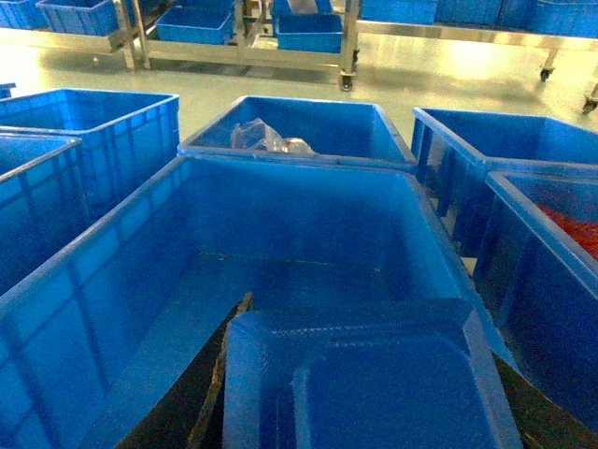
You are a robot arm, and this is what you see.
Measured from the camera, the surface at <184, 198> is 0.51m away.
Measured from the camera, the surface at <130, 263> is 0.38m away.
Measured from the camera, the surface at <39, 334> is 0.26m away.
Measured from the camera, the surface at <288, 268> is 0.56m away.
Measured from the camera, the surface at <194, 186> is 0.53m away.
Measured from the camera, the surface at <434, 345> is 0.06m away.
